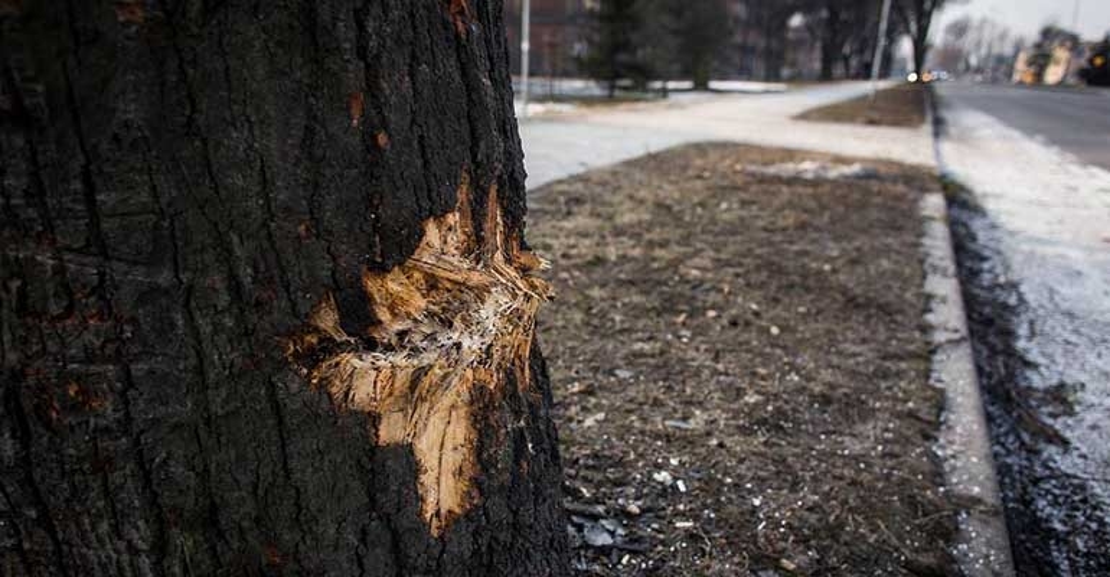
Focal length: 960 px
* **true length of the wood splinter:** 33 centimeters
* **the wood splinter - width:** 22 centimeters
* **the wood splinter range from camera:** 93 centimeters
